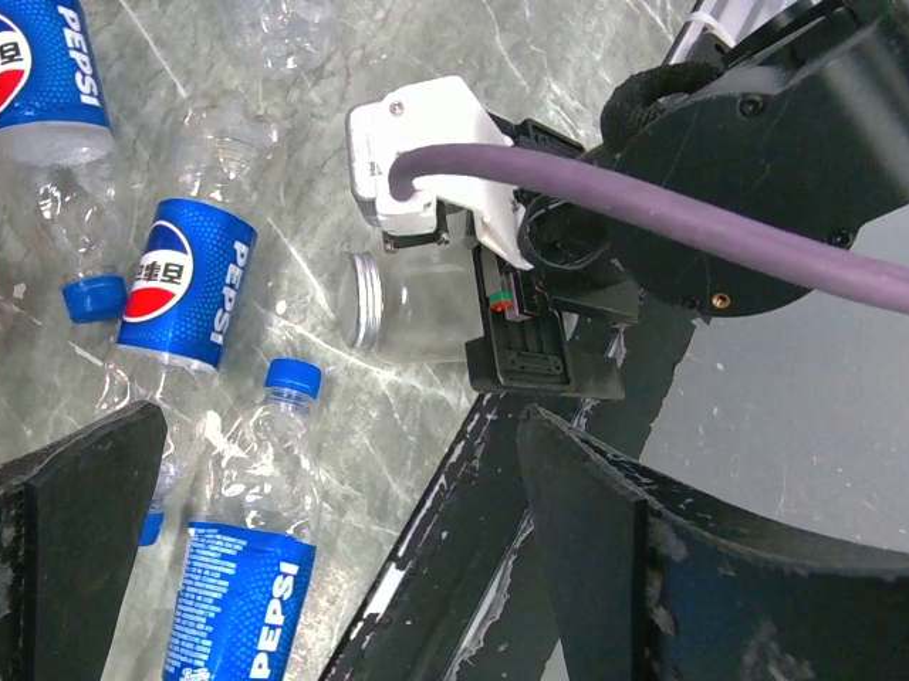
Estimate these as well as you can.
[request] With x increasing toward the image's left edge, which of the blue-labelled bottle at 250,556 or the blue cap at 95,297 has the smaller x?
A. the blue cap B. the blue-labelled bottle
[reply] B. the blue-labelled bottle
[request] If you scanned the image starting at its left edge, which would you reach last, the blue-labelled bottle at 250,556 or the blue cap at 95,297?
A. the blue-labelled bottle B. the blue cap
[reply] A. the blue-labelled bottle
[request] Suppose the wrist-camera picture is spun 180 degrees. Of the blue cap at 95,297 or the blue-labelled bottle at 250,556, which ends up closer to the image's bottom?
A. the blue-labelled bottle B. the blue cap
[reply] B. the blue cap
